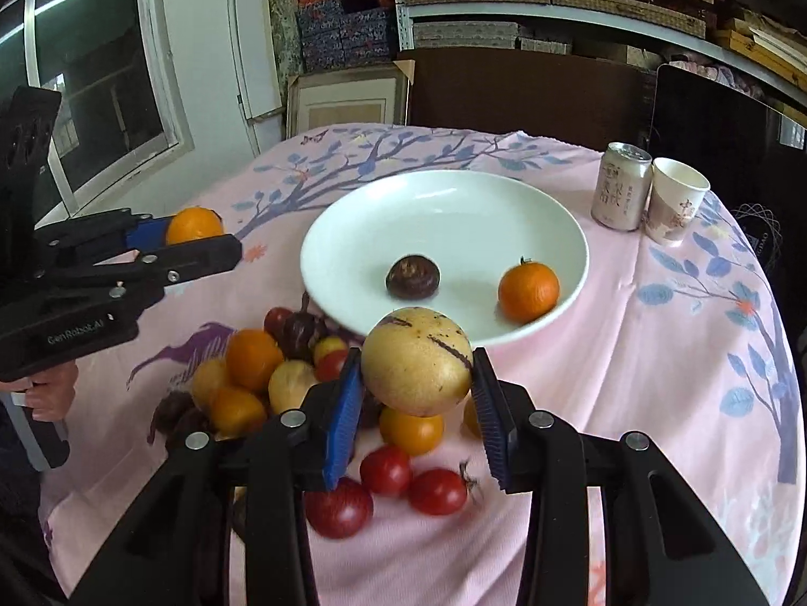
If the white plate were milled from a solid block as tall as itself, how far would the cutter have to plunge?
Approximately 1.2 in.

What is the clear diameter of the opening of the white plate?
Approximately 9.8 in.

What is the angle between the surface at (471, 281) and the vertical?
Approximately 89°.

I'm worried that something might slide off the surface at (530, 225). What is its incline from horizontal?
Approximately 28°.

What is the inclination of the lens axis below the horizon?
Approximately 47°.

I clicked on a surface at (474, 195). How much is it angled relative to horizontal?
Approximately 28°.

